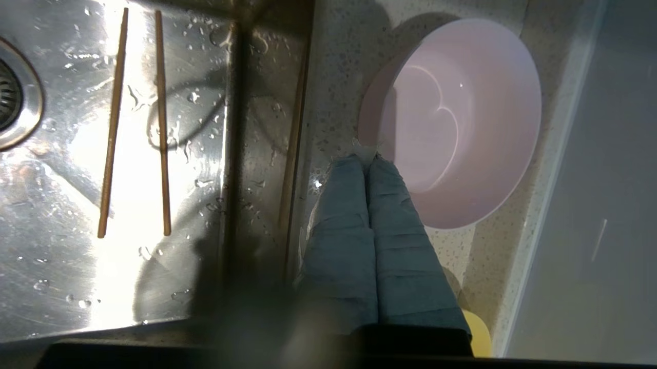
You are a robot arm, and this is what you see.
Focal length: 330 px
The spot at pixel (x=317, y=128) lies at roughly 21.8 cm from the camera.
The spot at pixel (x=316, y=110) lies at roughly 21.5 cm from the camera.
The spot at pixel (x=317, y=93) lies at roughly 21.3 cm from the camera.
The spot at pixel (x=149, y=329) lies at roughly 42.3 cm from the camera.
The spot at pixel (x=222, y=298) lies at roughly 44.7 cm from the camera.
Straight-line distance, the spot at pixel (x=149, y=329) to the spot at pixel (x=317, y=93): 39.4 cm.
